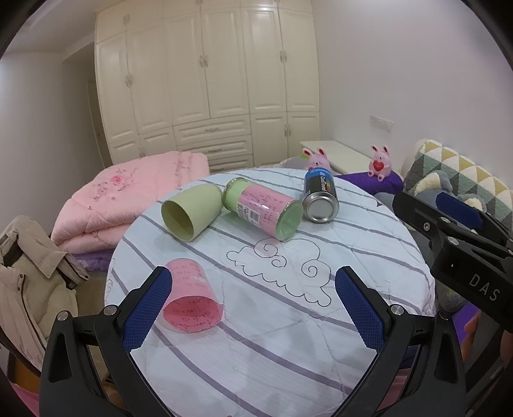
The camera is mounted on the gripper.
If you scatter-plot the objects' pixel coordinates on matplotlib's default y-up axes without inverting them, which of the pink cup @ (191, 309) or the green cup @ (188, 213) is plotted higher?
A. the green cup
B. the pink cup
B
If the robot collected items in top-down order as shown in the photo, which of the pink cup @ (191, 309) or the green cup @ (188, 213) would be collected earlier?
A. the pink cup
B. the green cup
B
